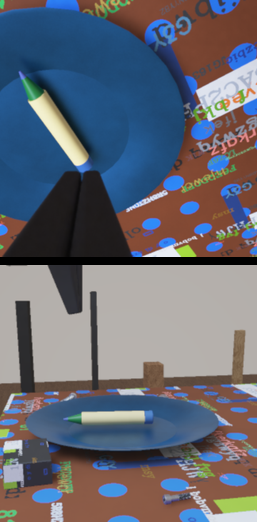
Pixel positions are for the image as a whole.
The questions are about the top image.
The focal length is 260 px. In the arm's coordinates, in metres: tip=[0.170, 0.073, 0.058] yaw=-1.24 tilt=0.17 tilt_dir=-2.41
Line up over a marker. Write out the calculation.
Marker: at (56, 124)
Where the gripper would land: (83, 61)
Offset right in the image ≈ -0.026 m
Offset up in the image ≈ -0.049 m
Image right, in the arm's axes = (cos(yaw), sin(yaw)) = (cos(-1.24), sin(-1.24)) = (0.325, -0.946)
Image up, in the arm's axes = (-sin(yaw), cos(yaw)) = (0.946, 0.325)
Move = offset right × image right + offset up × image up = -0.026 × (0.325, -0.946) + (-0.049) × (0.946, 0.325) = (-0.055, 0.009) m
Target = tip + move = (0.170, 0.073) + (-0.055, 0.009) = (0.115, 0.082) m
Length of the move = √((-0.055)² + 0.009²) = 0.056 m
Lined up to begin with (within 0.02 m)? 0.056 ≥ 0.02, so no
